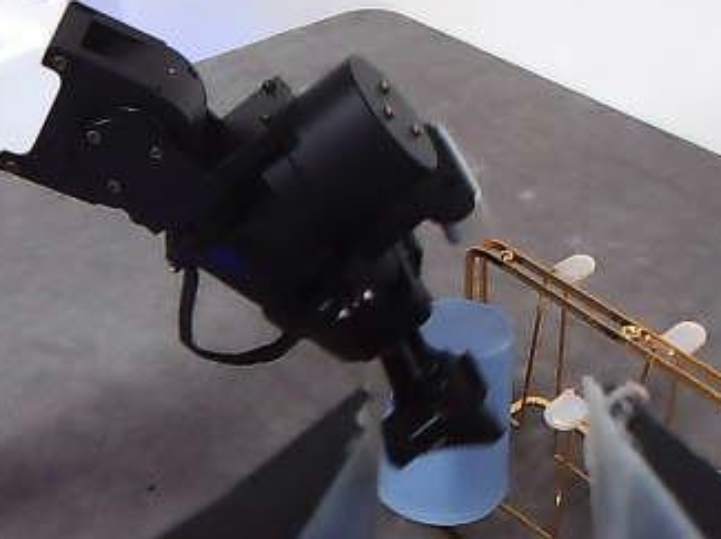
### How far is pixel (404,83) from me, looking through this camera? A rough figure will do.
Close to 106 centimeters.

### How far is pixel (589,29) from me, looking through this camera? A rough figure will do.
Close to 99 centimeters.

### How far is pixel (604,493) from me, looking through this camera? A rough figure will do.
Close to 12 centimeters.

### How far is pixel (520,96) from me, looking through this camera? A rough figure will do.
Close to 103 centimeters.

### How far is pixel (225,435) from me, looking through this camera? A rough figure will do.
Close to 68 centimeters.

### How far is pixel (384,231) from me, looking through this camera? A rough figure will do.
Close to 41 centimeters.

